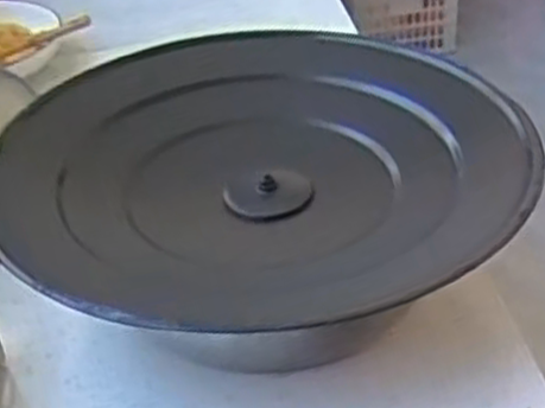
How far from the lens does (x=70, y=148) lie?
0.65m

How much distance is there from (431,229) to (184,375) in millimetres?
191

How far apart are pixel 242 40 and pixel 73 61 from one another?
14.94 inches

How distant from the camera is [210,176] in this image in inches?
27.15

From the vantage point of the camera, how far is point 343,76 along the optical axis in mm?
749

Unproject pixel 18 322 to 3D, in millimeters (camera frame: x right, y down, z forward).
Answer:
(-189, 88, 688)

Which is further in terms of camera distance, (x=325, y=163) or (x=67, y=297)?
(x=325, y=163)

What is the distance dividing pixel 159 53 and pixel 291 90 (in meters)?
0.11

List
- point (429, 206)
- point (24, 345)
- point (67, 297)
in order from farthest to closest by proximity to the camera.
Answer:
point (24, 345), point (429, 206), point (67, 297)

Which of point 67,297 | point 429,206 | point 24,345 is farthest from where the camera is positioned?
point 24,345

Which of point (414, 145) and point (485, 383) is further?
point (414, 145)

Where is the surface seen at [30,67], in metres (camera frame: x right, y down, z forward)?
(-0.264, -0.148, 1.039)

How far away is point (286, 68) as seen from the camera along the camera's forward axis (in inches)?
29.71

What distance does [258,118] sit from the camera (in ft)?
2.42

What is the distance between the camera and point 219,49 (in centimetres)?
76.8

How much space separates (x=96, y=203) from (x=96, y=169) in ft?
0.14

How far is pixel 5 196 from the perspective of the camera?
1.842 ft

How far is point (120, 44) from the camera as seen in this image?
3.777ft

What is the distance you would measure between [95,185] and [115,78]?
13.1cm

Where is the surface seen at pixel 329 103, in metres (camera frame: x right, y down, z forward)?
(0.045, -0.078, 0.737)

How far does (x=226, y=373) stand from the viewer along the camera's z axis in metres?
0.61

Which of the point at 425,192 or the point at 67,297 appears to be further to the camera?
the point at 425,192

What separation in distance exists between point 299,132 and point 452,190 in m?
0.17
